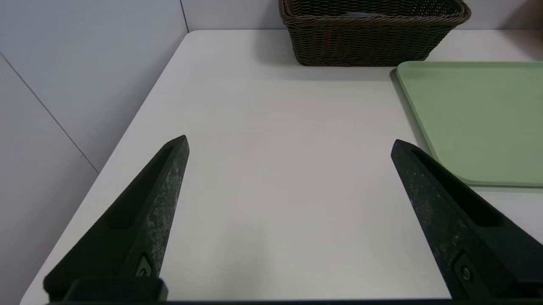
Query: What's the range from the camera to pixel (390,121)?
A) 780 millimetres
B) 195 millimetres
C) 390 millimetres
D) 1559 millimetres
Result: C)
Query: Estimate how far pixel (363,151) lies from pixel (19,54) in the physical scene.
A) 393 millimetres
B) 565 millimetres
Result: A)
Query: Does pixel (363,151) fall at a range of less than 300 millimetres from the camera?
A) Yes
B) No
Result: B)
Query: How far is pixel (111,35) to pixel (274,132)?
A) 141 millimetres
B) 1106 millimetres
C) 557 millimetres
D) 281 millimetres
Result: D)
